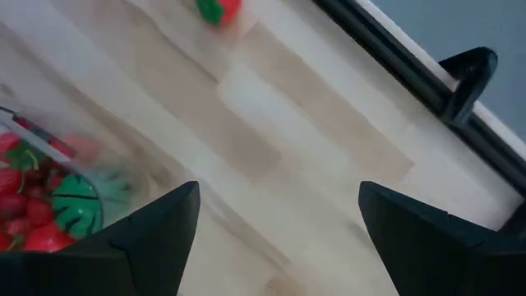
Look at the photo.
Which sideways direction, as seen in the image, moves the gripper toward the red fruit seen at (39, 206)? Left
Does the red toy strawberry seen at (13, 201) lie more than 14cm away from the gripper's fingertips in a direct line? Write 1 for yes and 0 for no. 1
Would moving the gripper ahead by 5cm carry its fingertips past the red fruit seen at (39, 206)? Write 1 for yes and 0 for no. 0
